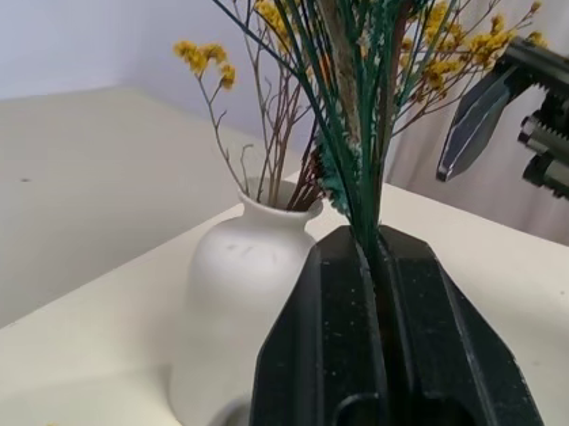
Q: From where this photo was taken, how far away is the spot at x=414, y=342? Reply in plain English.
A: The photo places the spot at x=414, y=342 at a depth of 6.5cm.
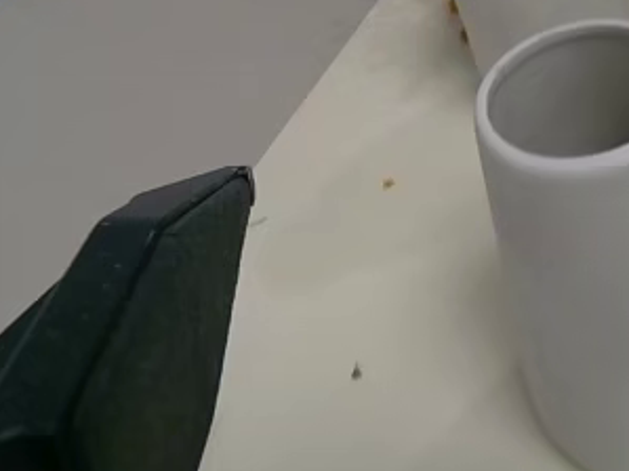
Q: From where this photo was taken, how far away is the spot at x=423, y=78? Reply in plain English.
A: The photo places the spot at x=423, y=78 at a depth of 43.3cm.
